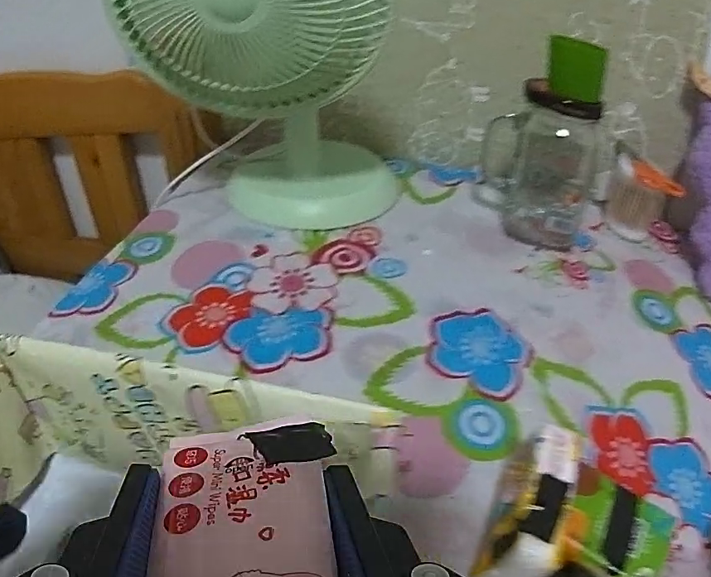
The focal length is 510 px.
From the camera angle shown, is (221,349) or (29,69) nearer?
(221,349)

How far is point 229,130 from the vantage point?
608 millimetres

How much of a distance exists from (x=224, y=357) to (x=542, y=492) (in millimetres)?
214

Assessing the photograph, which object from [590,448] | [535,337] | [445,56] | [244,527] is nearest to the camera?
[244,527]

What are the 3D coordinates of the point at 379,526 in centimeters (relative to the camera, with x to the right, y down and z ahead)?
(0.6, 4.7, 9.4)

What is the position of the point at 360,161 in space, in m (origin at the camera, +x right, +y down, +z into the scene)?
(0.008, -0.130, 0.517)

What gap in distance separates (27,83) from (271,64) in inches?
18.83

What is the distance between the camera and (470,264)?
421 millimetres

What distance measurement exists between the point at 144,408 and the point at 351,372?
15.2 centimetres

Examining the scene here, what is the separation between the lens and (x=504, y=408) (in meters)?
0.30

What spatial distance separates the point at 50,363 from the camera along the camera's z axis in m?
0.19

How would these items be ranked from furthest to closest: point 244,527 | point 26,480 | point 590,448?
point 590,448 → point 26,480 → point 244,527

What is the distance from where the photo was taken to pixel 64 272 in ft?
2.60

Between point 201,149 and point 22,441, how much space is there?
1.502 ft

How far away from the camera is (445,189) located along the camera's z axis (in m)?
0.53

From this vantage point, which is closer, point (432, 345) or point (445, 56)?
point (432, 345)

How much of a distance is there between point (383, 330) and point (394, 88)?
313mm

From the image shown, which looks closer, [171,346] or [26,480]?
[26,480]

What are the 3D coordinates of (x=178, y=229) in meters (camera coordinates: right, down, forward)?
(-0.160, -0.056, 0.448)

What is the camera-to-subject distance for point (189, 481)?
10.7 cm

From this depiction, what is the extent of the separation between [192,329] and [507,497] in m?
0.23

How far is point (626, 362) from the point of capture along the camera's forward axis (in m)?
0.34

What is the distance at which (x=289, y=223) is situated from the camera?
451 millimetres
